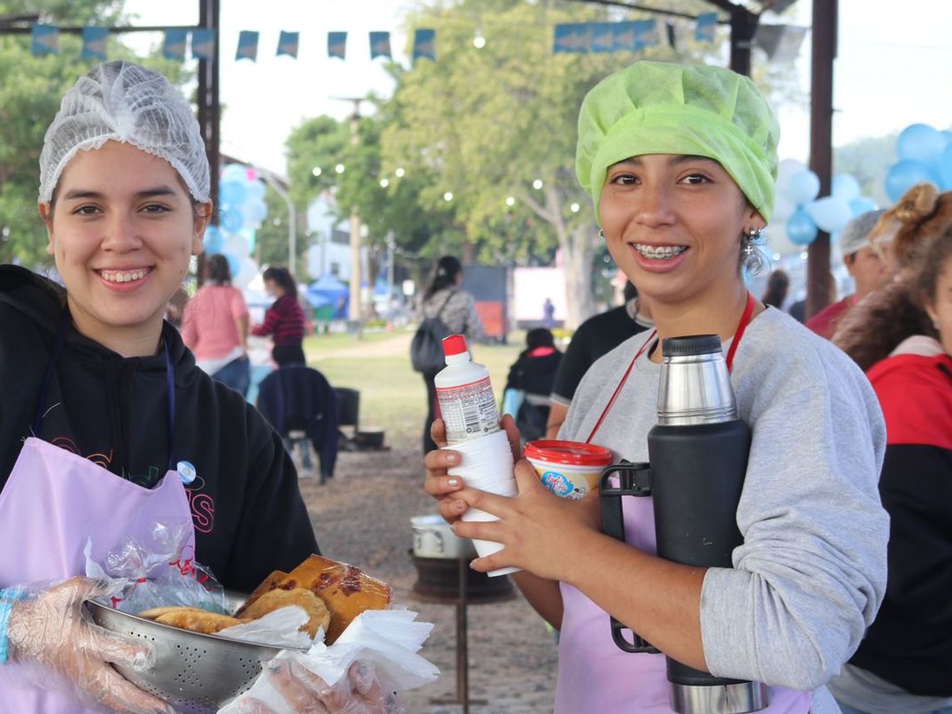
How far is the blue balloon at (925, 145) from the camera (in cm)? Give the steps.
Opposite edges: (897, 141), (948, 141)
Physical span ≈ 27.0 cm
Span in pixels = 948 - 897 = 51 px
Focal length ≈ 1290 px
Depth = focal length × physical span / span in pixels = 1290 × 27.0 / 51 = 682.9 cm
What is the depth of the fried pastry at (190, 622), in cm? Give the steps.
Opposite edges: (149, 609), (234, 626)
Physical span ≈ 12.1 cm
Span in pixels = √((234 - 149)² + (626 - 609)²) = 87 px
Depth = focal length × physical span / span in pixels = 1290 × 12.1 / 87 = 179.4 cm
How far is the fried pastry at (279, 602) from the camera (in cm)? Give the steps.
Opposite edges: (240, 610), (328, 629)
Physical span ≈ 13.5 cm
Span in pixels = √((328 - 240)² + (629 - 610)²) = 90 px
Depth = focal length × physical span / span in pixels = 1290 × 13.5 / 90 = 193.5 cm
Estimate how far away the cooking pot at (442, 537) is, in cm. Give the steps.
Opposite edges: (411, 547), (473, 547)
Physical span ≈ 27.3 cm
Span in pixels = 473 - 411 = 62 px
Depth = focal length × physical span / span in pixels = 1290 × 27.3 / 62 = 568.0 cm
